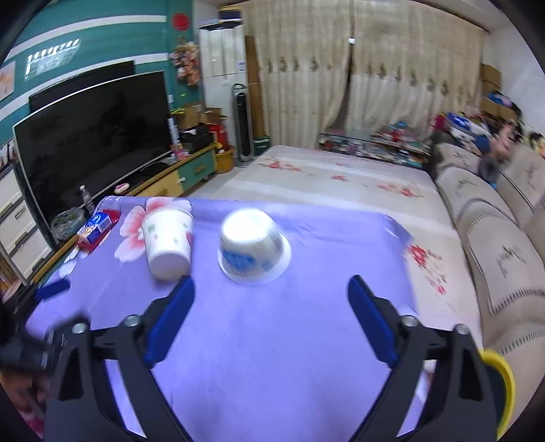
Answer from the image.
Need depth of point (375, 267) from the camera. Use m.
0.23 m.
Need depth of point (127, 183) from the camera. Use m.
1.31 m.
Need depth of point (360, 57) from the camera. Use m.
1.65 m.
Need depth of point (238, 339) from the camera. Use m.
0.18 m.
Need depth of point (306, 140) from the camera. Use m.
2.48 m.
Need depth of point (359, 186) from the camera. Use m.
1.47 m.
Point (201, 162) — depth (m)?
1.87 m.
